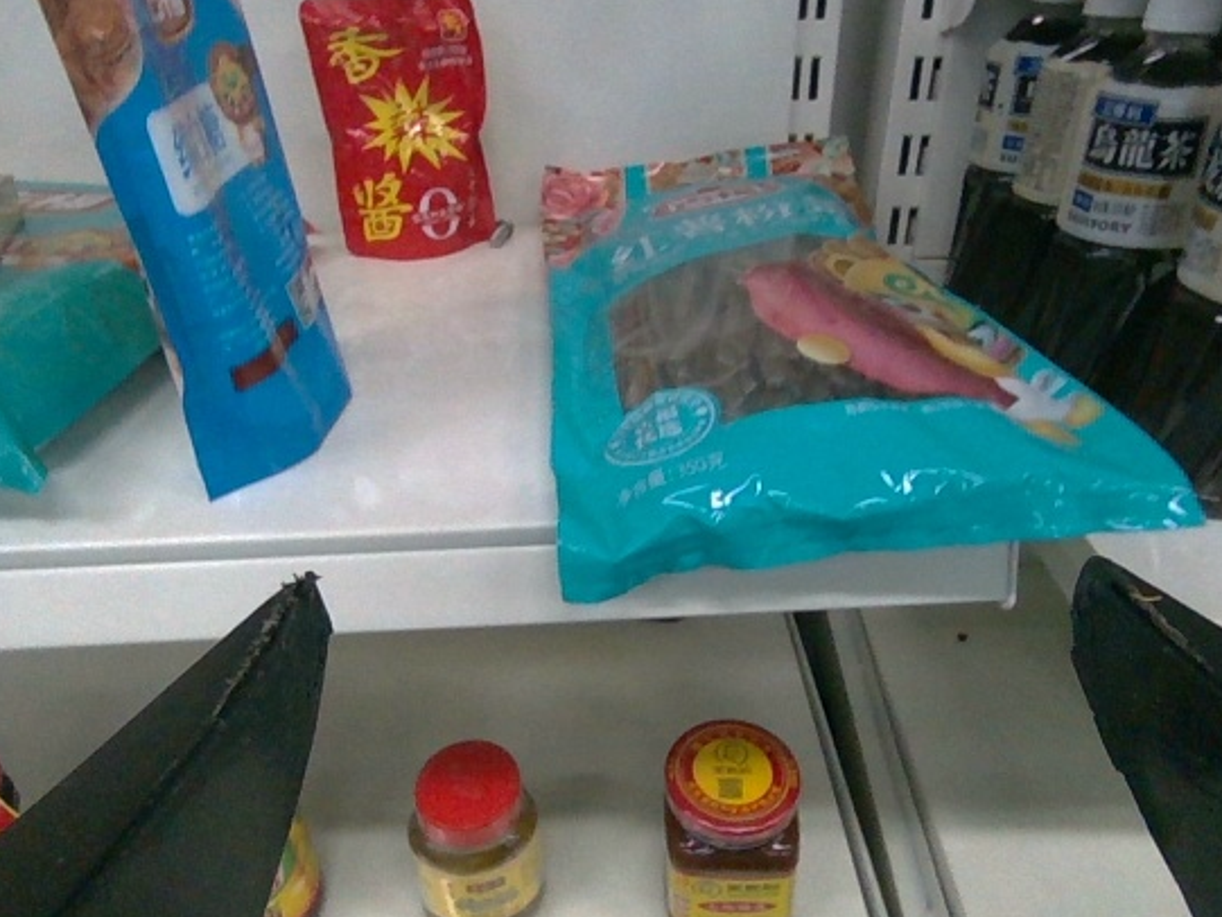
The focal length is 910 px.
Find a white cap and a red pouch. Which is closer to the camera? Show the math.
White cap: pixel (1175, 10), depth ≈ 39.7 cm
Red pouch: pixel (398, 66), depth ≈ 51.9 cm
Depths: 39.7 < 51.9
Answer: white cap
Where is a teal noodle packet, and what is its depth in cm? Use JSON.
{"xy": [775, 398], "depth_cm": 31.6}
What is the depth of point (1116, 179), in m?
0.42
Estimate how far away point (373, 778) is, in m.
0.60
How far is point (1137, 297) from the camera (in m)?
0.44
